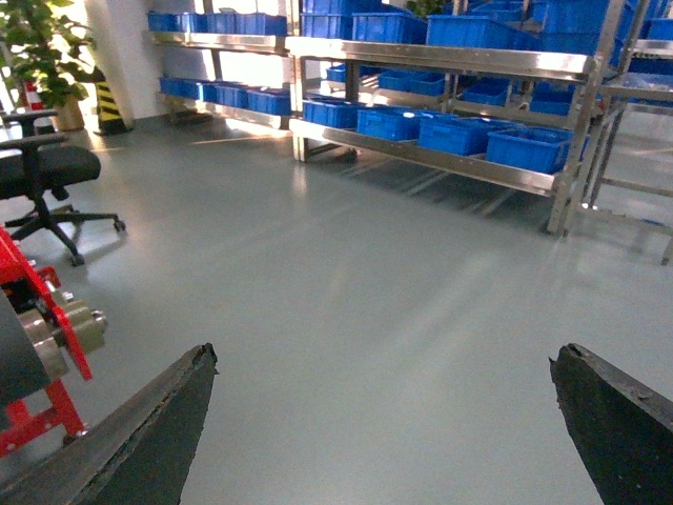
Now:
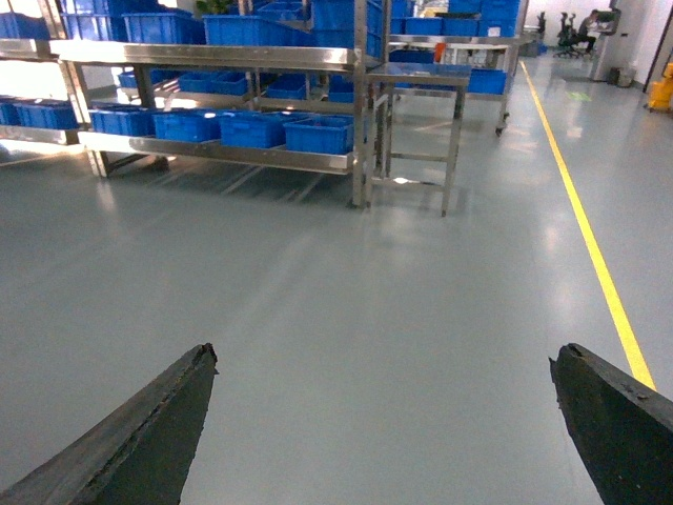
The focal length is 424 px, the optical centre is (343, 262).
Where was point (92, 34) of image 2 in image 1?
[322, 31]
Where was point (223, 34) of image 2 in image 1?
[445, 34]
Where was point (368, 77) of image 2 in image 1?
[604, 89]
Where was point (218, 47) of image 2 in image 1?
[437, 48]
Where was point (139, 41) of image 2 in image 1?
[362, 39]
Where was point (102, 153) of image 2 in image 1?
[305, 139]
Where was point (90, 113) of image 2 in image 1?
[304, 102]
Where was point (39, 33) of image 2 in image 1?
[279, 30]
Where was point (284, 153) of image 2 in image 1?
[482, 163]
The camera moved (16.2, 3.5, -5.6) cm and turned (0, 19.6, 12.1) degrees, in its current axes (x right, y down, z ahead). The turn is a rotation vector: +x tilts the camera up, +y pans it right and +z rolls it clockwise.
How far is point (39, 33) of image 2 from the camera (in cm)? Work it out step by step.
In image 1: (279, 30)
Lens distortion: small
Corrected for the turn = (279, 30) rotated by (0, -19.6, -12.1) degrees = (59, 34)
Parallax in x = 59 - 39 = 20 px
Pixels from centre = 59 - 343 = -284 px
Depth = (focal length * move right - pixels from centre * move ahead) / parallax = (424 * 16.2 - (-284) * (-5.6)) / 20 = (6868.8 - 1590.4) / 20 = 5278.4 / 20 = 263.9 cm
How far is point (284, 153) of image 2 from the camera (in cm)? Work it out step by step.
In image 1: (482, 163)
Lens distortion: small
Corrected for the turn = (482, 163) rotated by (0, -19.6, -12.1) degrees = (311, 156)
Parallax in x = 311 - 284 = 27 px
Pixels from centre = 311 - 343 = -32 px
Depth = (focal length * move right - pixels from centre * move ahead) / parallax = (424 * 16.2 - (-32) * (-5.6)) / 27 = (6868.8 - 179.2) / 27 = 6689.6 / 27 = 247.8 cm
